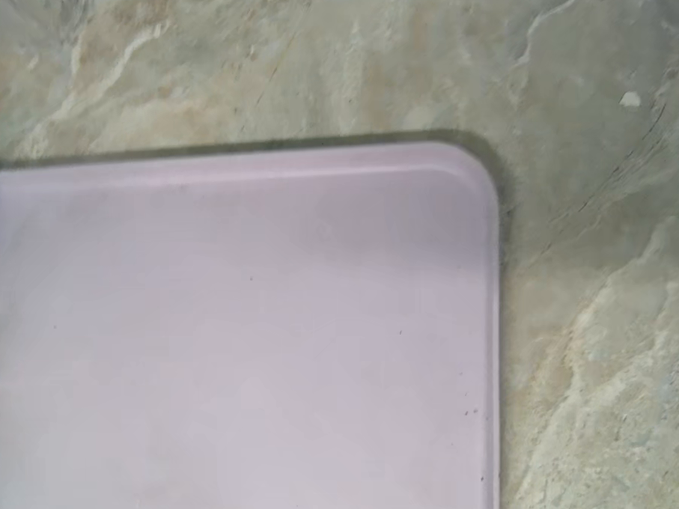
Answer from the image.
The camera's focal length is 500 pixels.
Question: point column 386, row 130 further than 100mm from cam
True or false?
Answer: True

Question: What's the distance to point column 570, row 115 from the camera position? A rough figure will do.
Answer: About 258mm

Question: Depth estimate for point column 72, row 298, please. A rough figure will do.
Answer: About 306mm

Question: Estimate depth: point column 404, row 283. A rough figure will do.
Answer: About 258mm

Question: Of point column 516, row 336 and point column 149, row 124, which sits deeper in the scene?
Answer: Point column 149, row 124

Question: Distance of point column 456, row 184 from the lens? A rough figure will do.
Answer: About 262mm

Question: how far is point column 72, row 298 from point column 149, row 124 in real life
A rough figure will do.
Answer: About 107mm

